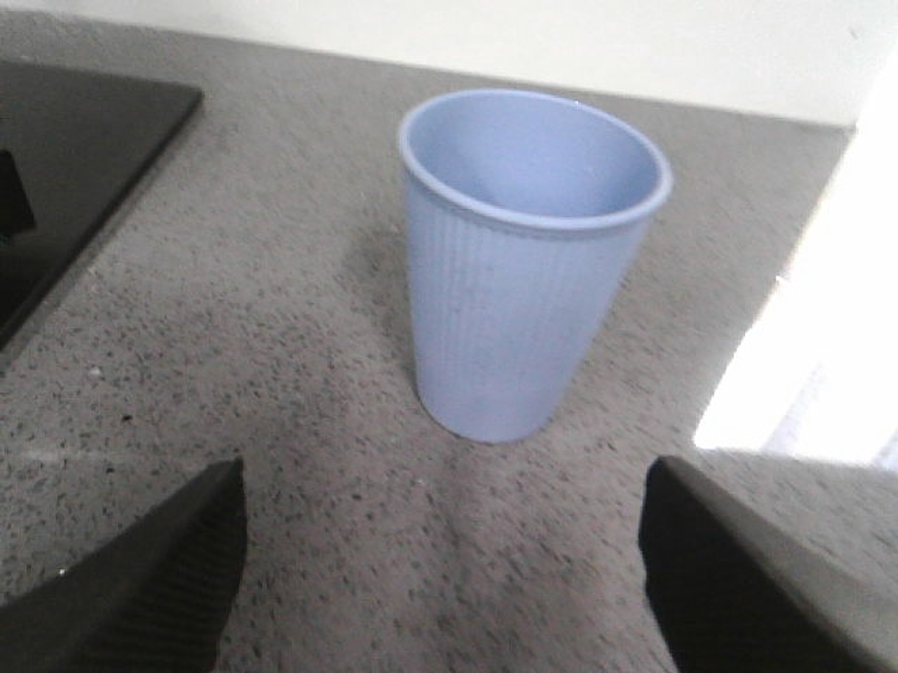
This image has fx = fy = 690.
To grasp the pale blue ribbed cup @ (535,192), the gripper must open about 0.071 meters.
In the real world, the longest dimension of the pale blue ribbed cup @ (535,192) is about 0.115 meters.
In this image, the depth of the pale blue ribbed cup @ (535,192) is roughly 0.256 meters.
